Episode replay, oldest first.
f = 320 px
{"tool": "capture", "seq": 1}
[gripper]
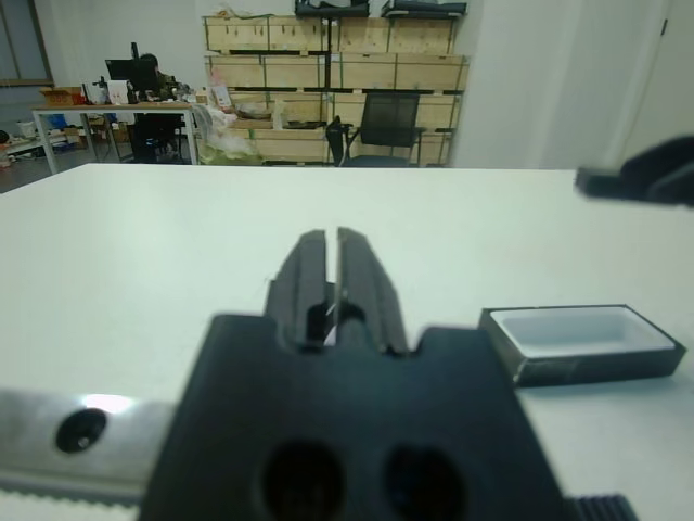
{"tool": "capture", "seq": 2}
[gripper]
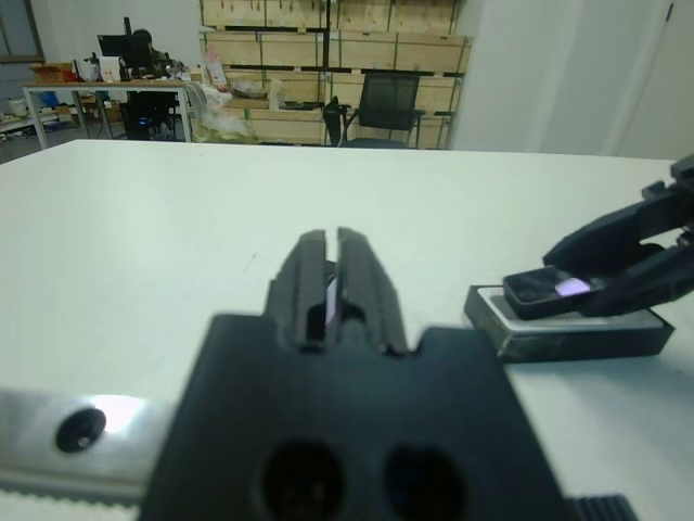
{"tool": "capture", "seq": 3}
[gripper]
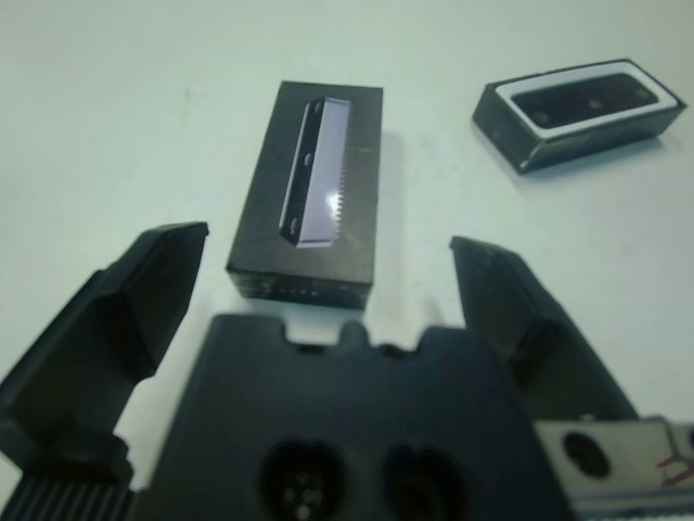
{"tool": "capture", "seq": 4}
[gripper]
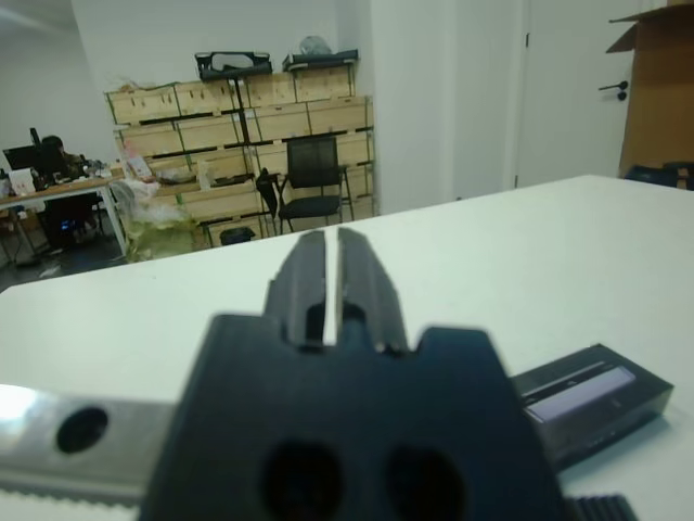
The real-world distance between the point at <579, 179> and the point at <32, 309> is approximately 118 cm.
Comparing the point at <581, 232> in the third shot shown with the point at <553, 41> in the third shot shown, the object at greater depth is the point at <553, 41> in the third shot shown.
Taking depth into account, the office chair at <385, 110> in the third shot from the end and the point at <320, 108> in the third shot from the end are 64 cm apart.
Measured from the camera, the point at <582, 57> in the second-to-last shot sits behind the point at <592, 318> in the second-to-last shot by 9 cm.
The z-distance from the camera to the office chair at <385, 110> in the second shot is 219 cm.
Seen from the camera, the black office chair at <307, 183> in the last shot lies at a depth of 237 cm.
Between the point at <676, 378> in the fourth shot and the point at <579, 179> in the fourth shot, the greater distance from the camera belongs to the point at <579, 179> in the fourth shot.
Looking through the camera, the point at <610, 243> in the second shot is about 19 cm away.
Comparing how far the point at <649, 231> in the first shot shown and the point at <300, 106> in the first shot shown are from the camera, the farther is the point at <300, 106> in the first shot shown.
